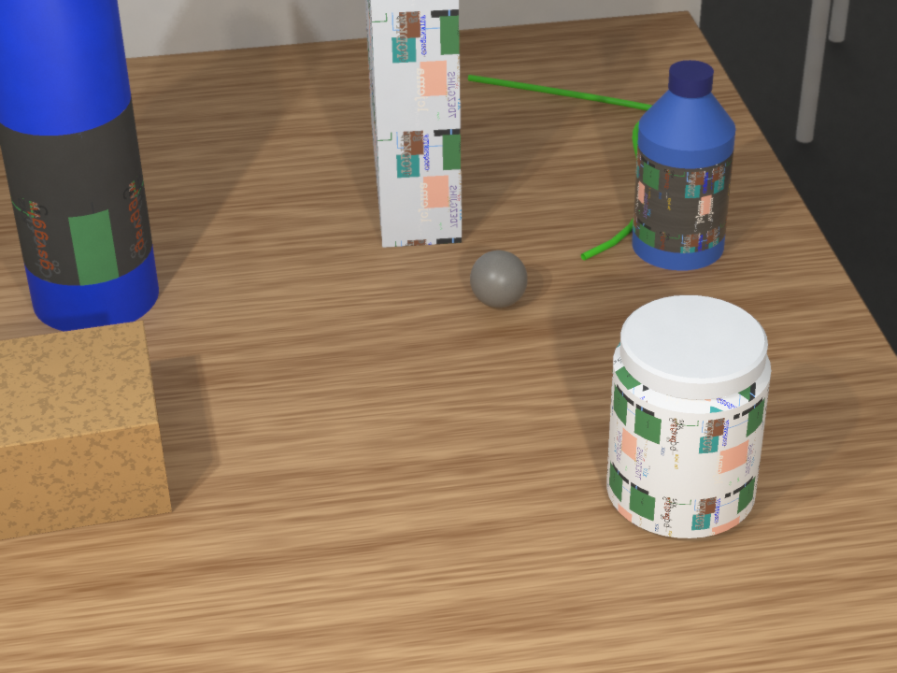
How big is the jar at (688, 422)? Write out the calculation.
Real size ~ 14.0 cm
Edges: (682, 538), (695, 295)
Size in the image = sqrt((695 - 682)**2 + (538 - 295)**2) = 243 px
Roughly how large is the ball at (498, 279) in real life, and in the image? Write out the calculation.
Real size ~ 3.9 cm
Edges: (498, 250), (498, 307)
Size in the image = 307 - 250 = 57 px
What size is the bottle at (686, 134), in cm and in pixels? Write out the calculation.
Real size ~ 14.9 cm
Edges: (677, 269), (691, 60)
Size in the image = sqrt((691 - 677)**2 + (269 - 60)**2) = 209 px
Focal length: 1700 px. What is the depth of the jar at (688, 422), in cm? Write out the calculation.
Distance from the camera = focal length * real size / size in the image = 1700 * 14.0 / 243 = 97.9 cm
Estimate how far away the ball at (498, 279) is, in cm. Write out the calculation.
Distance from the camera = focal length * real size / size in the image = 1700 * 3.9 / 57 = 116.3 cm
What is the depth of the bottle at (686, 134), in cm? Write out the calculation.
Distance from the camera = focal length * real size / size in the image = 1700 * 14.9 / 209 = 121.2 cm
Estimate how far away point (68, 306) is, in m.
1.149
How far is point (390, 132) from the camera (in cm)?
118.3
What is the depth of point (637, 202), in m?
1.205
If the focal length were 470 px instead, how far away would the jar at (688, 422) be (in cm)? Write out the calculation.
Distance from the camera = focal length * real size / size in the image = 470 * 14.0 / 243 = 27.1 cm
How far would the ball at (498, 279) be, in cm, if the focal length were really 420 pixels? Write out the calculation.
Distance from the camera = focal length * real size / size in the image = 420 * 3.9 / 57 = 28.7 cm
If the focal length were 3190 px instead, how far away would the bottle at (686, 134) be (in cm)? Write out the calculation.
Distance from the camera = focal length * real size / size in the image = 3190 * 14.9 / 209 = 227.4 cm
